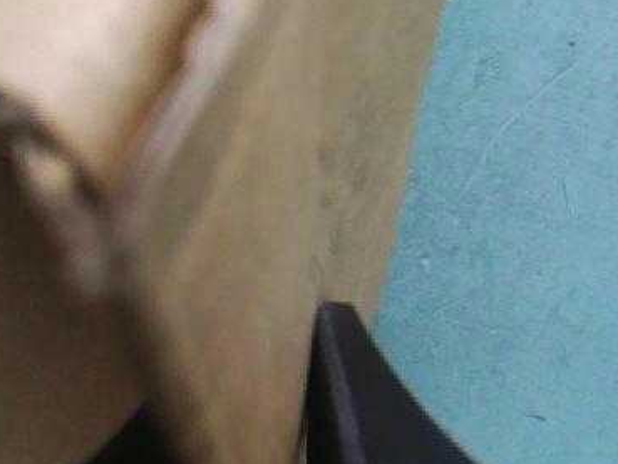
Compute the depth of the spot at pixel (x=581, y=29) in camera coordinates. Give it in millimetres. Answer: Roughly 278 millimetres.
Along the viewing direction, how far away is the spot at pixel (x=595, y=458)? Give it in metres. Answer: Roughly 0.223 metres.
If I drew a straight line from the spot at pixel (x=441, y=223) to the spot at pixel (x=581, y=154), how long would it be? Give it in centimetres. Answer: Roughly 5.0 centimetres.
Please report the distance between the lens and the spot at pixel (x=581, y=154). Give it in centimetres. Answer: Roughly 25.8 centimetres.
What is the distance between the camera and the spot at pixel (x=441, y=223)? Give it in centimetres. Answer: Roughly 24.9 centimetres.
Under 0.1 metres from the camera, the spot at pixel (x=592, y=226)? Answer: No.
